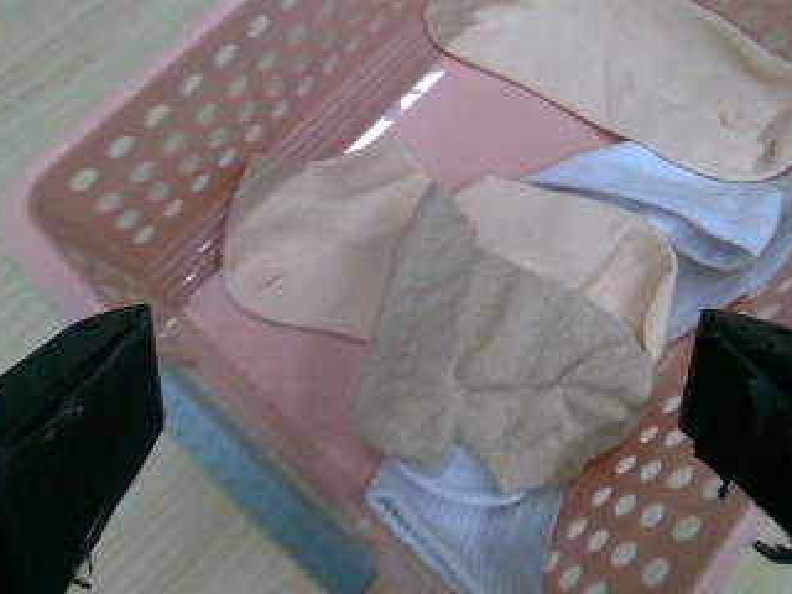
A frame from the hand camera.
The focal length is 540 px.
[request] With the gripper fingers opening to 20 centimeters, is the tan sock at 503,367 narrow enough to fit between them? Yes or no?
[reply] yes
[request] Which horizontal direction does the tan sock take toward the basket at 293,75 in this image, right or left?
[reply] left
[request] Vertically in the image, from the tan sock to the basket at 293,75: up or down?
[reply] up
